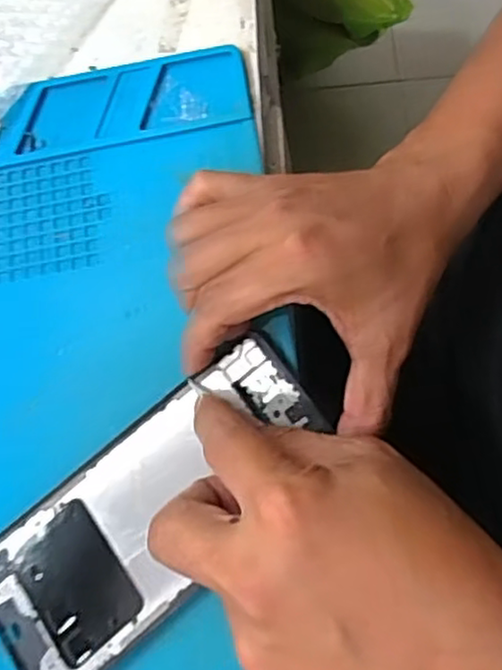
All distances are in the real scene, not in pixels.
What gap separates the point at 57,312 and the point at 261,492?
0.168m

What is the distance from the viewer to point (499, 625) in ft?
0.777

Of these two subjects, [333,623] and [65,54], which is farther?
[65,54]

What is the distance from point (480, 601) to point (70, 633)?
18.5 centimetres

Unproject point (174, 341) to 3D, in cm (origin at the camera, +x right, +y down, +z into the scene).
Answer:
(-3.7, -0.2, 34.5)

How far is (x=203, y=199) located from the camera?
1.043 ft

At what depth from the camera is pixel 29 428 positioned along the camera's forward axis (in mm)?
352

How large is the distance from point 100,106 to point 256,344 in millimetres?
167

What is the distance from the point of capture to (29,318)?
35.9 cm

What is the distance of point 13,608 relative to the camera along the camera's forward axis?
0.338 m

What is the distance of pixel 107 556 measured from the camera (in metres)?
0.335

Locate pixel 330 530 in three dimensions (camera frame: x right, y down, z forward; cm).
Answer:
(2.8, 6.1, 23.8)

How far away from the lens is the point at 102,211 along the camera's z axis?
35.9cm

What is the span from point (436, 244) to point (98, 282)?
0.582ft

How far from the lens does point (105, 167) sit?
0.360 meters

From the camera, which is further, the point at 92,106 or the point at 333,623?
the point at 92,106

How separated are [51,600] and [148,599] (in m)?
0.043

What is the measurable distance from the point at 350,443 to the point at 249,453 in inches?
1.85

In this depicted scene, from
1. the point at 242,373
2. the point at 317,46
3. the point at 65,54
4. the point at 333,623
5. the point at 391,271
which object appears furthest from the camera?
the point at 317,46

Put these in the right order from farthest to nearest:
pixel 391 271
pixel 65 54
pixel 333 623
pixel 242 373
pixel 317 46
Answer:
pixel 317 46, pixel 65 54, pixel 242 373, pixel 391 271, pixel 333 623

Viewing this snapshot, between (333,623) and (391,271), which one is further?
(391,271)

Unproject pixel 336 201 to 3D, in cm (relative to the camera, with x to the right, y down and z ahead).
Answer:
(4.1, -6.5, 29.4)

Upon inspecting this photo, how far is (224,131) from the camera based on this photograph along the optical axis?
35.1 centimetres
